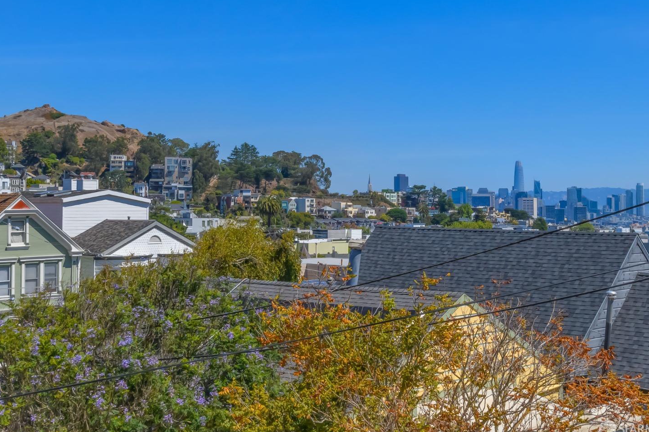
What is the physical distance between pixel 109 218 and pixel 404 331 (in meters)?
37.7

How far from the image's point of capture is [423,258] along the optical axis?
23.6 m

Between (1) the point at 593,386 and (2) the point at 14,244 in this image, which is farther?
(2) the point at 14,244

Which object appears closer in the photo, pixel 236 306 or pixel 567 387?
pixel 567 387

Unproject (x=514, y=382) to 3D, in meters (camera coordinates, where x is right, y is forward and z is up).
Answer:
(2.51, 9.44, -2.21)

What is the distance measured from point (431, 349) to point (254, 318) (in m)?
5.65

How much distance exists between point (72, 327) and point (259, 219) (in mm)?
27907

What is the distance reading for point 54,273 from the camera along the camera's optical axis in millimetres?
31977

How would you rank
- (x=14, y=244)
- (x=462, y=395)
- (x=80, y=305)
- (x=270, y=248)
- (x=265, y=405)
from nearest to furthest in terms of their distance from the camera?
(x=462, y=395)
(x=265, y=405)
(x=80, y=305)
(x=14, y=244)
(x=270, y=248)

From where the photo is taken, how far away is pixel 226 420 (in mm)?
11382

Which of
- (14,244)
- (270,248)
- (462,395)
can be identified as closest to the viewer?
(462,395)

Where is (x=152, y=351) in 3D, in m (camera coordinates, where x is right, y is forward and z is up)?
(-3.16, 13.15, -2.49)

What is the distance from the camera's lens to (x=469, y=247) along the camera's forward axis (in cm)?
2323

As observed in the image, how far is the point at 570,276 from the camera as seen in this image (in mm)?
20636

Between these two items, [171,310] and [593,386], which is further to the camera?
[171,310]

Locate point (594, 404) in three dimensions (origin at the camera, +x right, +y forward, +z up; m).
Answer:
(3.47, 9.16, -2.42)

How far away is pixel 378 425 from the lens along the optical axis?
29.5 ft

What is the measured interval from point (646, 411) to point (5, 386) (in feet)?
31.6

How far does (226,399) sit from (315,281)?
690 cm

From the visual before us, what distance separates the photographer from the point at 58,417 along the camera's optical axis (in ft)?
36.7

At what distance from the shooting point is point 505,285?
830 inches

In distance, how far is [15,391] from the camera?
11.4 meters

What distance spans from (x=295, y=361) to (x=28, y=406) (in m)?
4.22
